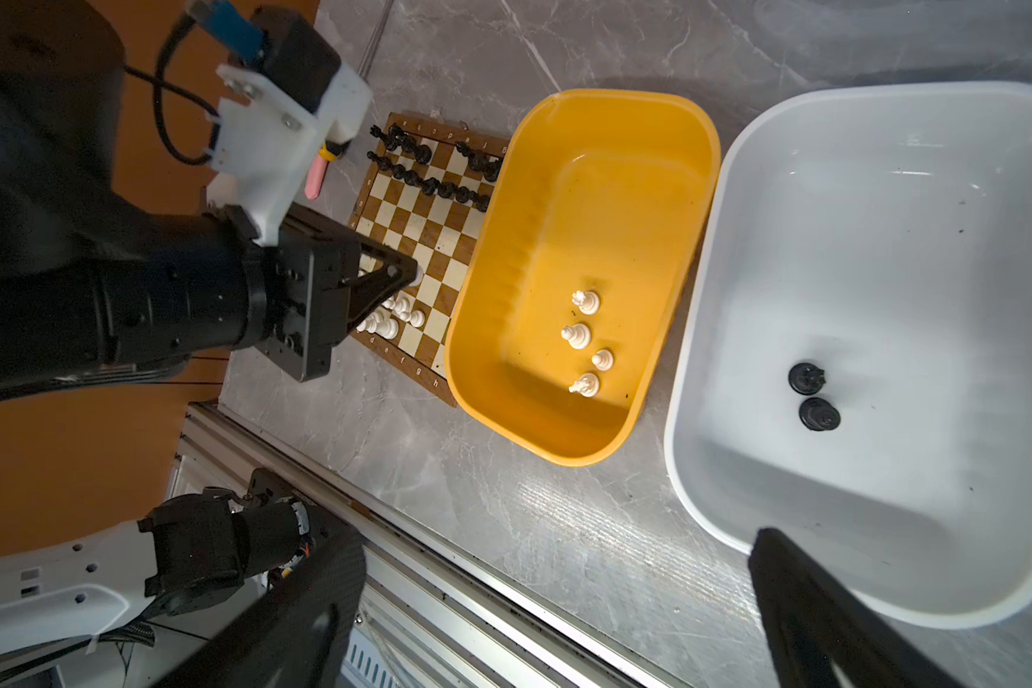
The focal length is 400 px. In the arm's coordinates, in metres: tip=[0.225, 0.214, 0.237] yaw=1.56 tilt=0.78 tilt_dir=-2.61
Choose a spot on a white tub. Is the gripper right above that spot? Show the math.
White tub: pixel (923, 131)
Going straight down, the gripper lands at: (676, 456)
Error right in the picture ≈ 0.142 m
Error up in the picture ≈ 0.170 m
Picture right, in the arm's axes = (cos(yaw), sin(yaw)) = (cos(1.56), sin(1.56)) = (0.011, 1.000)
Picture up, in the arm's axes = (-sin(yaw), cos(yaw)) = (-1.000, 0.011)
Move = error right × picture right + error up × picture up = 0.142 × (0.011, 1.000) + 0.170 × (-1.000, 0.011) = (-0.168, 0.144) m
Target = tip + move = (0.225, 0.214) + (-0.168, 0.144) = (0.057, 0.358) m
Distance to move = √((-0.168)² + 0.144²) = 0.221 m
Lined up (within 0.02 m)? 0.221 ≥ 0.02, so no
